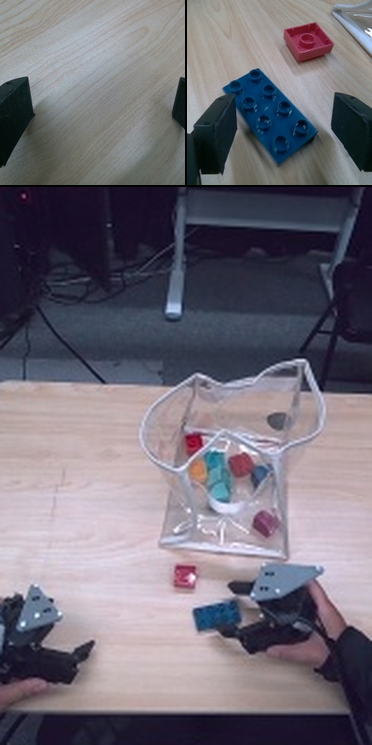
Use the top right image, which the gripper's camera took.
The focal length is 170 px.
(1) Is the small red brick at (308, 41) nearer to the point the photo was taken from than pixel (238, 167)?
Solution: no
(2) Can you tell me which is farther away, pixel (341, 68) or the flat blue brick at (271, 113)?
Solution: pixel (341, 68)
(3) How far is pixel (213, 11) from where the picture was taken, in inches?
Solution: 7.2 in
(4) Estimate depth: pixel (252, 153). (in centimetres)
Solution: 10.2 cm
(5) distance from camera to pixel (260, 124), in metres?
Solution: 0.103 m
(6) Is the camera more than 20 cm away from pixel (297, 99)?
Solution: no
